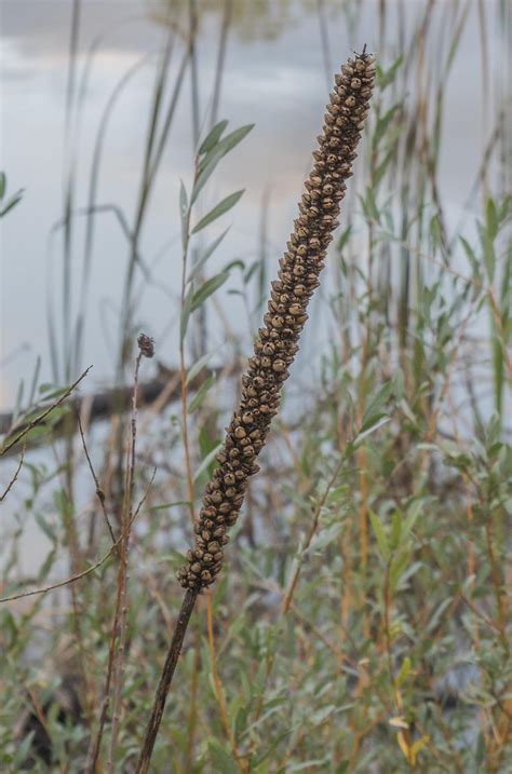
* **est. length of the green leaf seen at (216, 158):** 2.8 inches
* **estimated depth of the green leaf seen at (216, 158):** 45.0 inches
